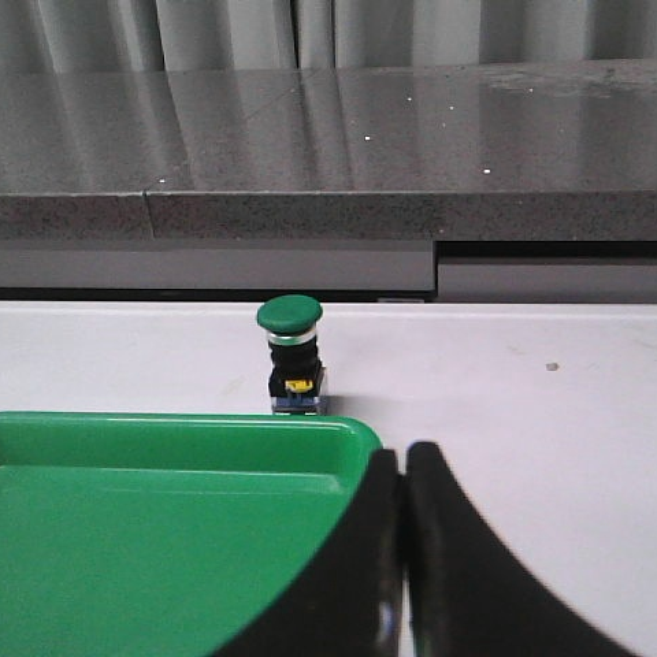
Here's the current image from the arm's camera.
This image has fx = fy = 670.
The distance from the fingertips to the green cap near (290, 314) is 28 centimetres.
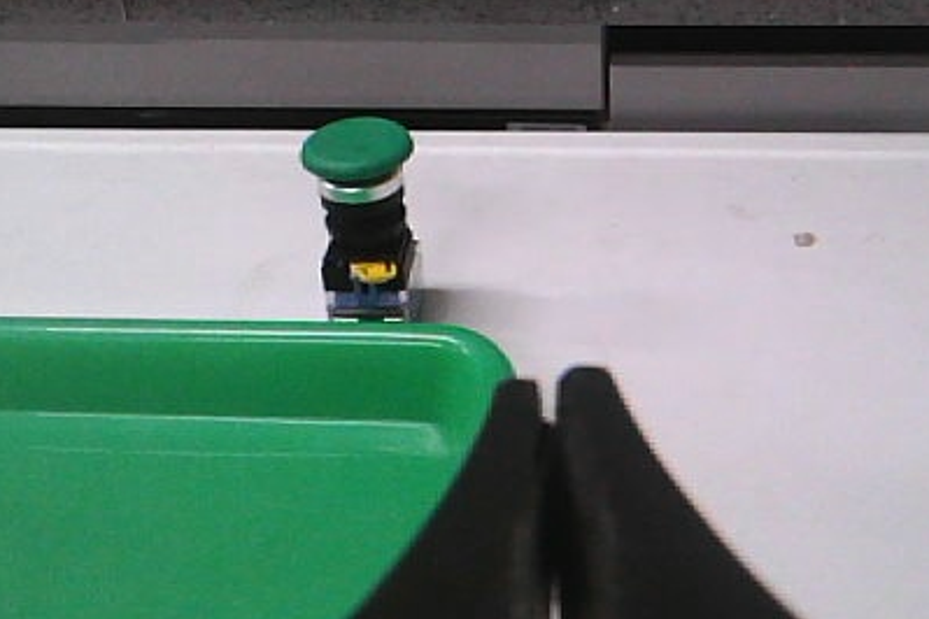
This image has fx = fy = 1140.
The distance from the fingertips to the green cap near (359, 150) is 28 centimetres.
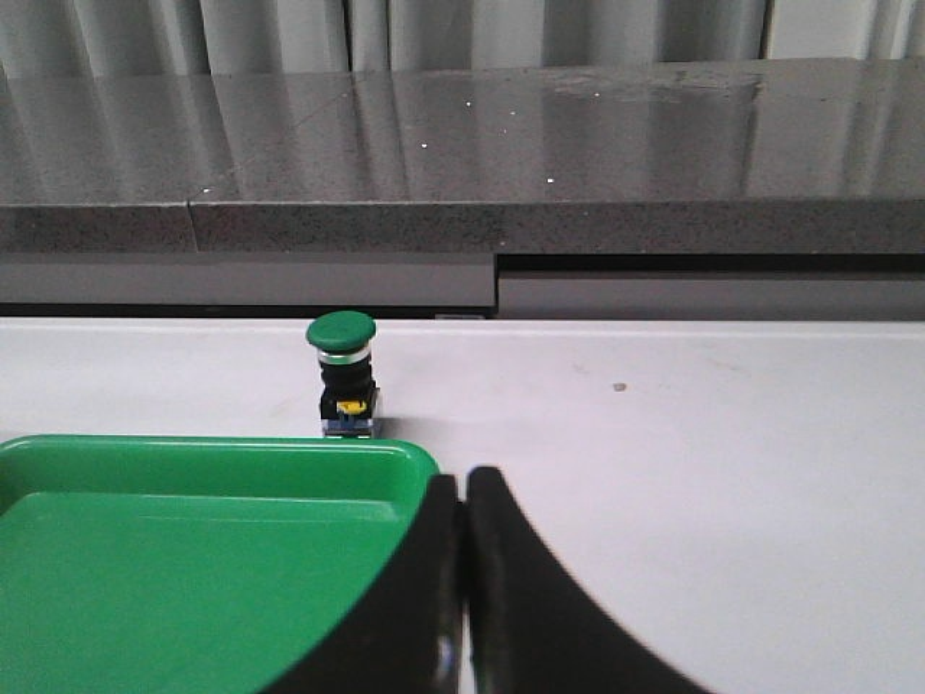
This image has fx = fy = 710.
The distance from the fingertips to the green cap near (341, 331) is 28 centimetres.
